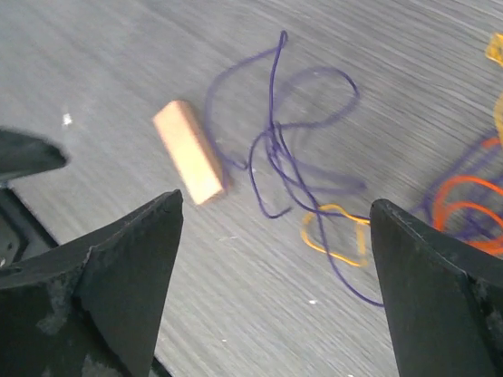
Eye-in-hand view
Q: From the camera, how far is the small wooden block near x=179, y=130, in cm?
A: Around 28.1 cm
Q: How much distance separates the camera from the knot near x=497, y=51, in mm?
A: Around 208 mm
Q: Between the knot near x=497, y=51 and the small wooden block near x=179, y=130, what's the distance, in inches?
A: Around 8.1 in
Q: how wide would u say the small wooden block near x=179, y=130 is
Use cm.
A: Around 2.9 cm
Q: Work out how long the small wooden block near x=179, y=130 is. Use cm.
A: Around 7.6 cm
